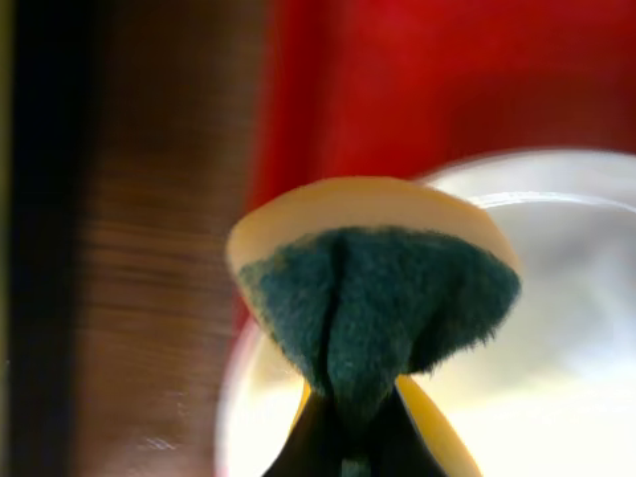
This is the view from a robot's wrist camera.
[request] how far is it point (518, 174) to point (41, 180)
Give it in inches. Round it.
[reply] 6
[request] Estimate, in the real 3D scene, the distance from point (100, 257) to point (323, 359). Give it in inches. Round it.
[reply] 4
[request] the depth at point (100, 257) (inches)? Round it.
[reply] 6
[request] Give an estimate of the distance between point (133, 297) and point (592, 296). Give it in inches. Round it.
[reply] 6
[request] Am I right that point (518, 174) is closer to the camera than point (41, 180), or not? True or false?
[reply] True
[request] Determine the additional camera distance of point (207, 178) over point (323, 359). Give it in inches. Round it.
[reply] 3
